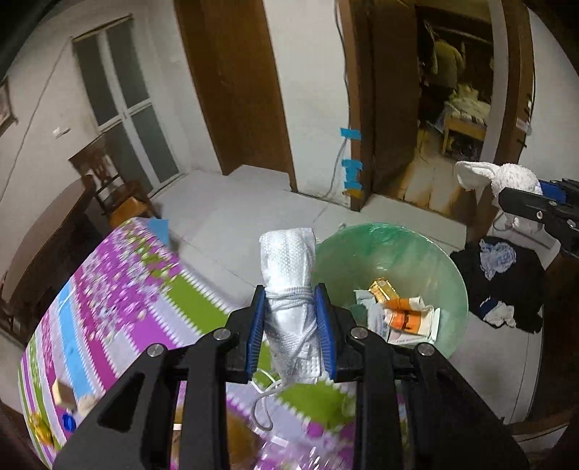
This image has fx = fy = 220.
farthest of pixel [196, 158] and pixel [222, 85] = pixel [196, 158]
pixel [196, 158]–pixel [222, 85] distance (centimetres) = 95
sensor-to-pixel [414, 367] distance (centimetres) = 6
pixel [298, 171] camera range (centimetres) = 161
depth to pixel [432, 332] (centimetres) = 26
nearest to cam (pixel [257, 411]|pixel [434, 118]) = pixel [257, 411]
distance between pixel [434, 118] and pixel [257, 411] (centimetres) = 347
